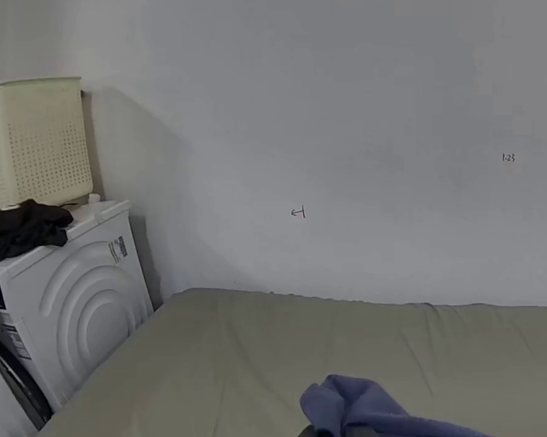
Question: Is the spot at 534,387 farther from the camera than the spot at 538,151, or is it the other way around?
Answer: The spot at 538,151

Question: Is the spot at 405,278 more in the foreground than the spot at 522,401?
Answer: No

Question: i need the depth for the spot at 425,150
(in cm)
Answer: 93.9 centimeters

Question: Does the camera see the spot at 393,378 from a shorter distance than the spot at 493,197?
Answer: Yes

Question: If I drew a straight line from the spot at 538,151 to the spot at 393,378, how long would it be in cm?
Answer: 76.7 centimeters

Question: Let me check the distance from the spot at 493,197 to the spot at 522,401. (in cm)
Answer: 59.7 centimeters

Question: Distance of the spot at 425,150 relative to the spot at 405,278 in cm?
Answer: 41.6 centimeters

